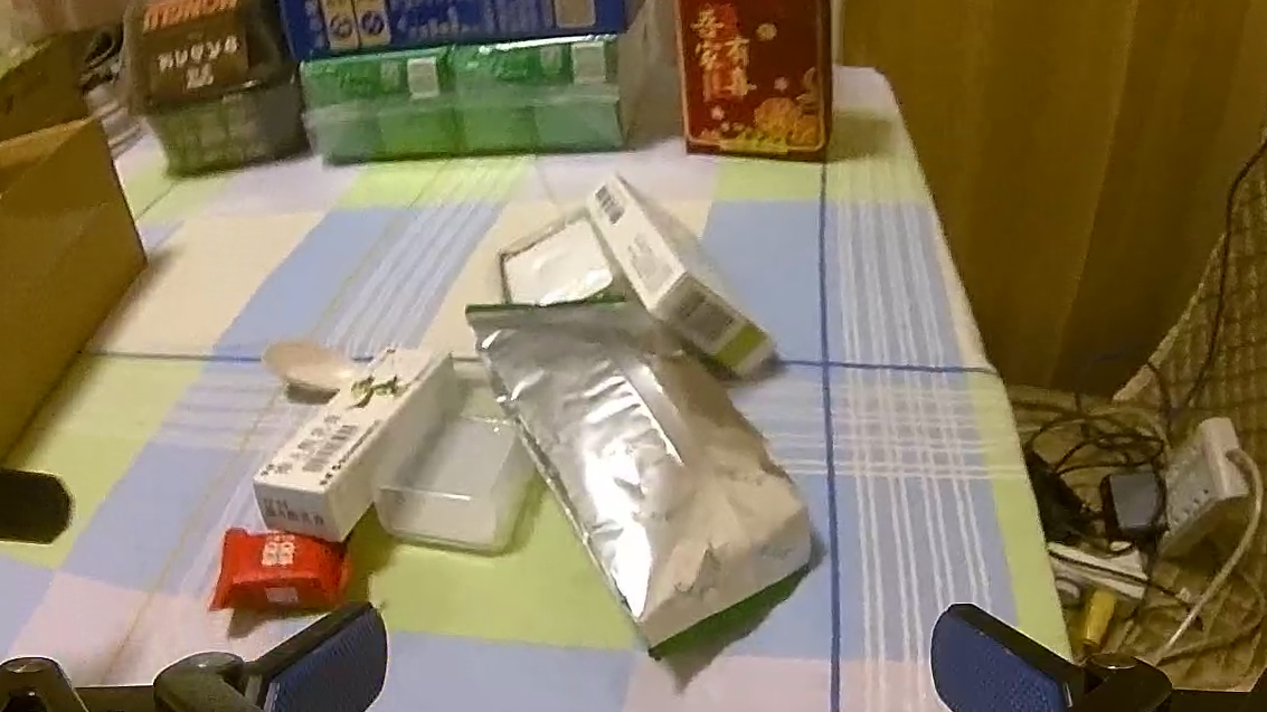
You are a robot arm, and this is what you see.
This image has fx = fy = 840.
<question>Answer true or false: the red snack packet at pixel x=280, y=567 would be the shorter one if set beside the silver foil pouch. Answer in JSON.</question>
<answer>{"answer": "true"}</answer>
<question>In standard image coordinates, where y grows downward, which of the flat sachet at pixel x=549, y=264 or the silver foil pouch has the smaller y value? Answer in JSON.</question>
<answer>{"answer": "the flat sachet"}</answer>
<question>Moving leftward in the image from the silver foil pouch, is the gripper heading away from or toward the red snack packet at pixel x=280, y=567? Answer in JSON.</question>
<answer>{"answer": "toward"}</answer>
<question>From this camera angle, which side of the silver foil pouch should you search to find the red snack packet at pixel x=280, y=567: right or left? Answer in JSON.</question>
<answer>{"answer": "left"}</answer>
